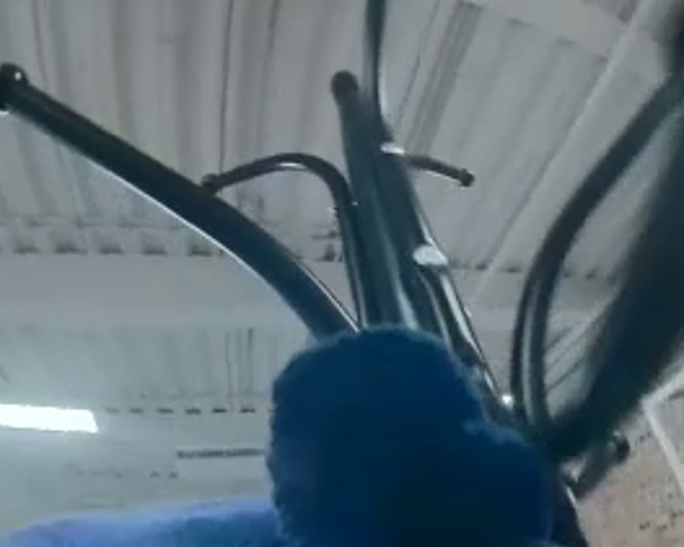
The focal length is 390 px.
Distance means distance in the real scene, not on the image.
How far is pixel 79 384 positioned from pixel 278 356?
5.892ft

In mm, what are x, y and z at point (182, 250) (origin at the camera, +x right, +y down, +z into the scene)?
(-890, -139, 2121)

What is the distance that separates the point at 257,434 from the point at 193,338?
1.331 metres

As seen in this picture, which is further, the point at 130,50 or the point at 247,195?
the point at 247,195

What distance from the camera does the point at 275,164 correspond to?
34.3cm

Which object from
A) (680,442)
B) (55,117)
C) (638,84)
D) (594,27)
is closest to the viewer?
(55,117)

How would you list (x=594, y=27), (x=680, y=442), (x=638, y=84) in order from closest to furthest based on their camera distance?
(x=594, y=27), (x=638, y=84), (x=680, y=442)

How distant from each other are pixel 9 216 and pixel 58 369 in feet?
5.073

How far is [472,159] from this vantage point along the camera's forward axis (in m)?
1.908

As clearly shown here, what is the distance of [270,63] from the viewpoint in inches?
58.74

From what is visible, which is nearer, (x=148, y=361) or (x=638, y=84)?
(x=638, y=84)

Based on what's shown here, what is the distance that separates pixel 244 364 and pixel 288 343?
0.438 m

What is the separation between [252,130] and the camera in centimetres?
169.3

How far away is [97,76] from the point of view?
4.604 ft

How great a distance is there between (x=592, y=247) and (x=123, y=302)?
2981 mm

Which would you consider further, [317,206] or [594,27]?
[317,206]

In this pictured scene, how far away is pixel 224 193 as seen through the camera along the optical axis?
6.234 feet

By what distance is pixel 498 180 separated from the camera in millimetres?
2020

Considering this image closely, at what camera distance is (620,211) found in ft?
7.386

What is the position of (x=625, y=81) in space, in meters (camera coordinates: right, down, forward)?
(1.404, -1.002, 1.607)

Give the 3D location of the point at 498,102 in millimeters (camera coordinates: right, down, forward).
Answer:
(721, -813, 1691)

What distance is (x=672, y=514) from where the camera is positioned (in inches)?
74.51

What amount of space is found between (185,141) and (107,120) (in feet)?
1.171
